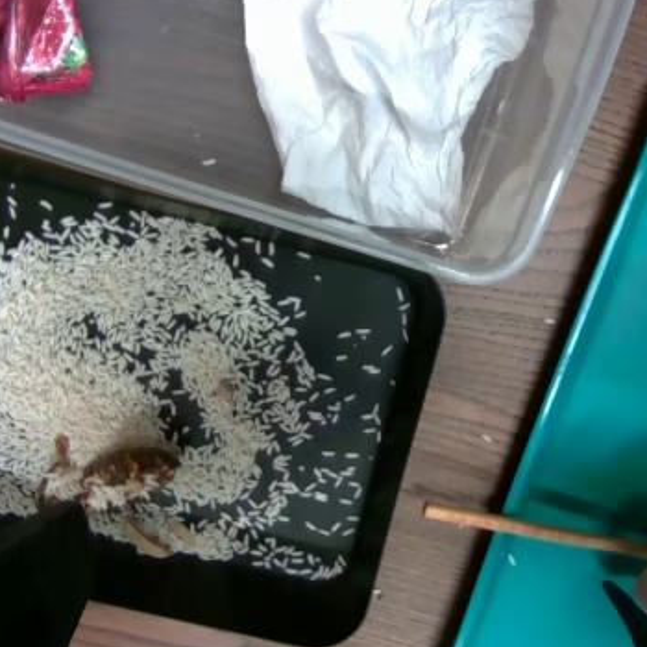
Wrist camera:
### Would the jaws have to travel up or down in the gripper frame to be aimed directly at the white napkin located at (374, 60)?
Up

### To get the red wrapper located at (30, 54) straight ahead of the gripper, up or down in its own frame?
Up

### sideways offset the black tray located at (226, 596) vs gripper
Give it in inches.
Left: 3.2in

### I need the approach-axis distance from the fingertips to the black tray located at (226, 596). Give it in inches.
5.9in

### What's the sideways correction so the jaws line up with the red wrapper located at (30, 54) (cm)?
Left: 15.4cm

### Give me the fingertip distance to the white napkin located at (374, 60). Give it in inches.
8.5in

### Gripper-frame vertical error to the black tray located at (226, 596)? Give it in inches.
Down: 7.7in

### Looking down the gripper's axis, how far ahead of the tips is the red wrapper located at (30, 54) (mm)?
215mm

